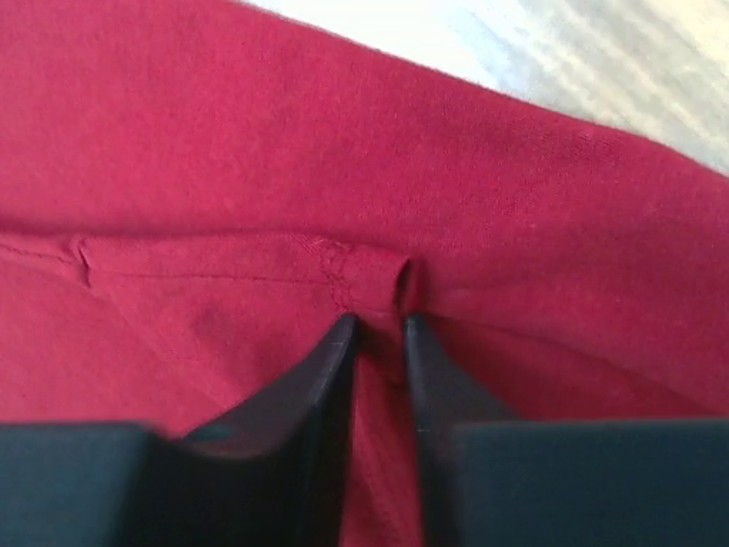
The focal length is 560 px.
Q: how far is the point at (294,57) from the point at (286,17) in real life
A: The distance is about 1.1 cm.
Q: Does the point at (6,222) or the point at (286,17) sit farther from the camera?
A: The point at (6,222) is the farther one.
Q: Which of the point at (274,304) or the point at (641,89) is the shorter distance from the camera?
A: I'd say the point at (641,89).
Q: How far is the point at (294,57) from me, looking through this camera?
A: Maybe 15.0 cm.
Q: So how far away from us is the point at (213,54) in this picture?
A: It's about 15.8 cm away.
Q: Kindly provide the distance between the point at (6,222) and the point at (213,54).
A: Close to 9.6 cm.
